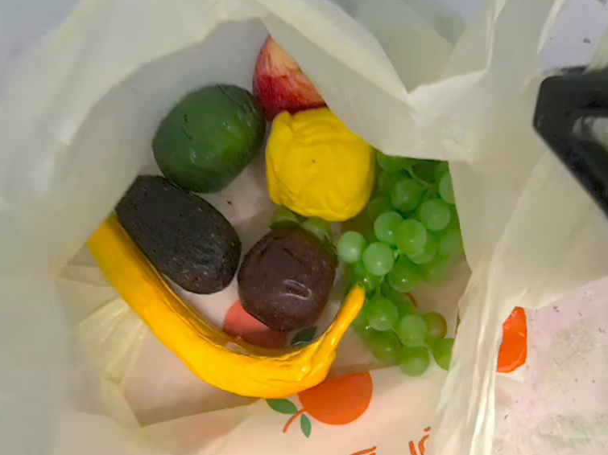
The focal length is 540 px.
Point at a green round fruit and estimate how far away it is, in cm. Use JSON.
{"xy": [206, 137], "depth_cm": 32.5}
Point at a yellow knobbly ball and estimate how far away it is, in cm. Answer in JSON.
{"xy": [319, 163], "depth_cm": 30.8}
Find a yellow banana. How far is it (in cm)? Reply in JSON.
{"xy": [221, 346], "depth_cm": 31.5}
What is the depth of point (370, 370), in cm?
34.7
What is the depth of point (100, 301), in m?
0.354
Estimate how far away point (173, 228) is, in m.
0.319
